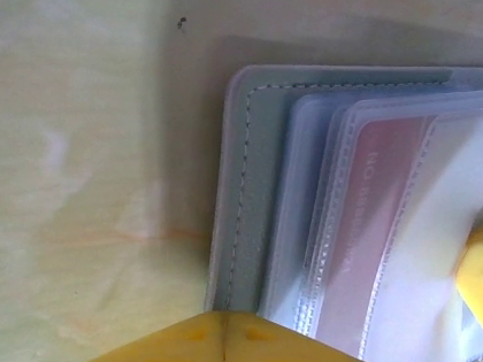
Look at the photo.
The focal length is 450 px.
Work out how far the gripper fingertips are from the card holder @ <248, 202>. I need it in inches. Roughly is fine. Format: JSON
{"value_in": 1}
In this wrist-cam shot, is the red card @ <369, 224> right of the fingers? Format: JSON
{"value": true}
